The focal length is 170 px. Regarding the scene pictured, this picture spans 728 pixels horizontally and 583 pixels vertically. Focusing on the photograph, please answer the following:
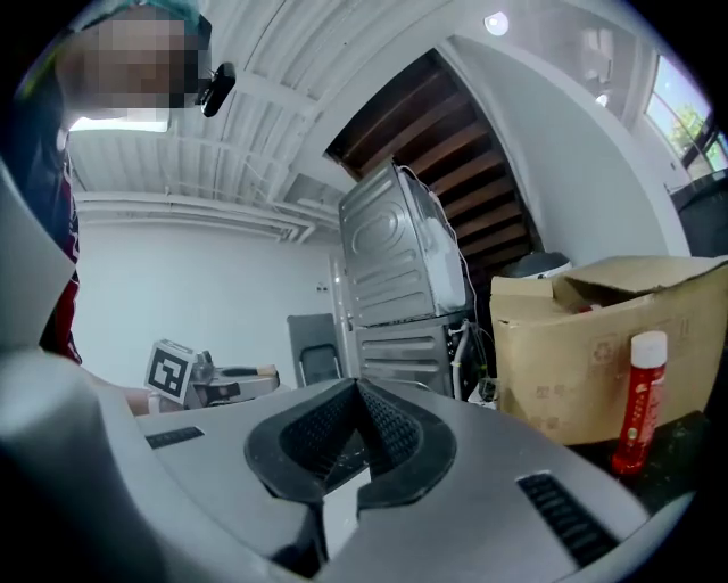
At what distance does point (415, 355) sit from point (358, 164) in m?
1.715

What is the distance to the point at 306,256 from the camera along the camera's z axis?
243.1cm

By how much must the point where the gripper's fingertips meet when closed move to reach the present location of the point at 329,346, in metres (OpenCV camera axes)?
(-0.419, 0.661, 2.008)

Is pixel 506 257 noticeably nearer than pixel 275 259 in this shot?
Yes

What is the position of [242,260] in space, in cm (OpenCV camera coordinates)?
(-144.7, -37.0, 181.7)

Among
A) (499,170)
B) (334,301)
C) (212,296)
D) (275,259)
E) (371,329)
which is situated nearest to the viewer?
(371,329)

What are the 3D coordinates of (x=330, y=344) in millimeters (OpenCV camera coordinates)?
(-415, 690, 2138)

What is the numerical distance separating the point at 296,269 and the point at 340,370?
4.871ft

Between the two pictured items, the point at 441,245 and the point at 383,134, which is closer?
the point at 441,245

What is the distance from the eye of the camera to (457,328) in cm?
63.4

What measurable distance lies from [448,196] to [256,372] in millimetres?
1882

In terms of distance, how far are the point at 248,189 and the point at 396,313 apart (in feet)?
7.057

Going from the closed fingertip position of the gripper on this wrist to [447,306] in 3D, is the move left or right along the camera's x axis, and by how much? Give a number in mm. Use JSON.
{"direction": "right", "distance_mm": 349}

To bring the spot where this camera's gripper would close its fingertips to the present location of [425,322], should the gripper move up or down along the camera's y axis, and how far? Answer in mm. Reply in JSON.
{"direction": "down", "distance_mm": 72}

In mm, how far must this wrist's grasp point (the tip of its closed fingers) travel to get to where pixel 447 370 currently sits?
617

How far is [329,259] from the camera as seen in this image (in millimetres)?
2684

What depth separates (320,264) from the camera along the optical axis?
2.547m

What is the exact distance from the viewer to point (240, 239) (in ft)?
6.064

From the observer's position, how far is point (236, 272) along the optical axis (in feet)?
5.690

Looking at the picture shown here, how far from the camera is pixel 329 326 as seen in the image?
2213mm

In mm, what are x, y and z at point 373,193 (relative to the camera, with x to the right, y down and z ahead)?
(59, -525, 849)

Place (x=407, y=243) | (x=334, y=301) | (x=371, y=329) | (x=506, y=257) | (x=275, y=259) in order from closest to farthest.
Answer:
(x=407, y=243) < (x=371, y=329) < (x=506, y=257) < (x=275, y=259) < (x=334, y=301)

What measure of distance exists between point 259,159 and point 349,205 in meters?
1.264

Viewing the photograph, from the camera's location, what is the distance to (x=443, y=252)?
0.710 m

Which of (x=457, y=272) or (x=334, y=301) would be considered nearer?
(x=457, y=272)

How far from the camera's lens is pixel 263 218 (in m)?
1.769

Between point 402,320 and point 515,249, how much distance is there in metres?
1.906
